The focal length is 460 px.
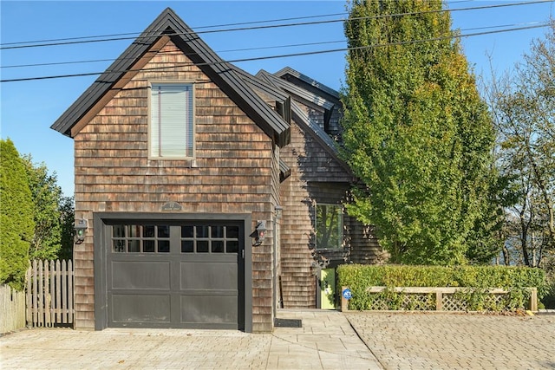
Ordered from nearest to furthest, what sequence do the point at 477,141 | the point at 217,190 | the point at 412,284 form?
1. the point at 217,190
2. the point at 412,284
3. the point at 477,141

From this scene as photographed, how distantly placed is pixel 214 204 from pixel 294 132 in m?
6.47

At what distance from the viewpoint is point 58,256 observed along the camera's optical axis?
11.1 meters

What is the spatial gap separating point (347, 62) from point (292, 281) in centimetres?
724

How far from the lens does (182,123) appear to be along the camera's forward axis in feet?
31.4

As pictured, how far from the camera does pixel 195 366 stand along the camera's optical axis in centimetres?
708

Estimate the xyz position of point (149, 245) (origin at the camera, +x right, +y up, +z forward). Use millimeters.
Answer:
(-2710, -1286, 9711)

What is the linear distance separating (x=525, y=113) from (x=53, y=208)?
14.9 metres

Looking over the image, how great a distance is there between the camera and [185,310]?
9516mm

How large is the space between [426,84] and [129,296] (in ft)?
33.5

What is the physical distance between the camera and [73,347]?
321 inches

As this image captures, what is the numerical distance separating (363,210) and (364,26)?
19.0 feet

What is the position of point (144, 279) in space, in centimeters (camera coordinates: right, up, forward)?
(-279, -198, 961)

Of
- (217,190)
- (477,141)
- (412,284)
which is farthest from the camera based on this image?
(477,141)

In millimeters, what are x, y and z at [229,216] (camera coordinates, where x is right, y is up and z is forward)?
(-985, -639, 9383)

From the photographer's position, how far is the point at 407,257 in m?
13.8

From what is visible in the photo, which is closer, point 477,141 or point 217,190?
point 217,190

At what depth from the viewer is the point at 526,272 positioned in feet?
38.1

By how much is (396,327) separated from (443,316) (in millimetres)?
1965

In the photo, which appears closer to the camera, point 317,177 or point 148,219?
point 148,219

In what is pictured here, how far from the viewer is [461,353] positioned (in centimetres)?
786

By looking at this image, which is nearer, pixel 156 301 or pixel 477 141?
pixel 156 301

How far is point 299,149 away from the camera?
15164 mm
